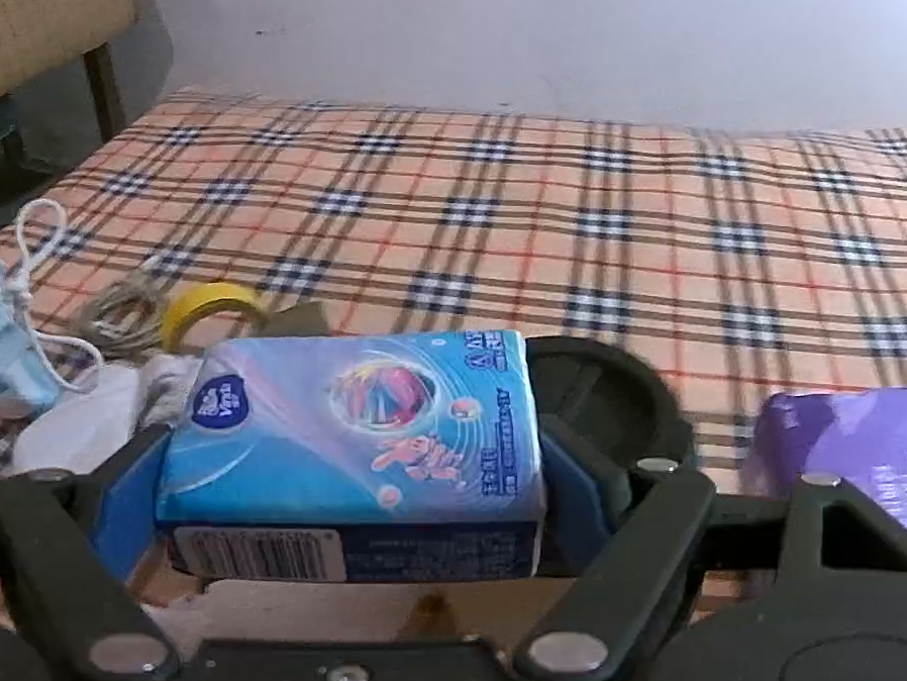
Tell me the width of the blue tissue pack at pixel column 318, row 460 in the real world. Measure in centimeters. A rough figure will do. approximately 6 cm
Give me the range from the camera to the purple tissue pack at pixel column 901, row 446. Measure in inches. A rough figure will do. approximately 9 in
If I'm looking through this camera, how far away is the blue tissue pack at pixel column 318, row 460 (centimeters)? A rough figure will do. approximately 12 cm
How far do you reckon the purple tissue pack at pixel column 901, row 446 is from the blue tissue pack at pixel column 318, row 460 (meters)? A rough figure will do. approximately 0.24 m
